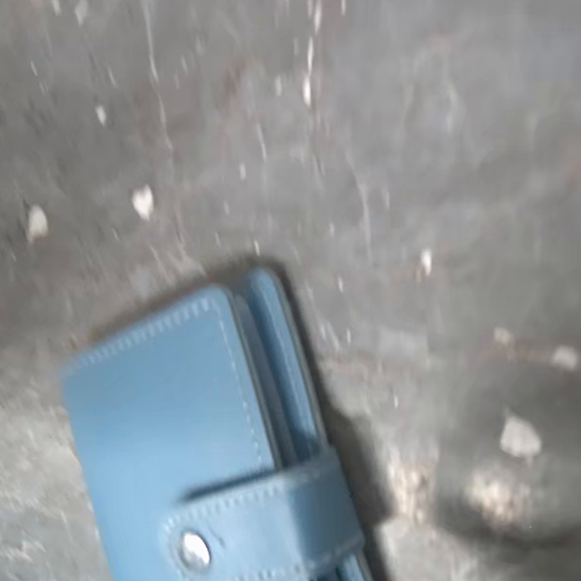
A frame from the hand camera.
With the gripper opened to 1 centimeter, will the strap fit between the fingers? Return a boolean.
False
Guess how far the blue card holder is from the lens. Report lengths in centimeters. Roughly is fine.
13 centimeters from the camera.
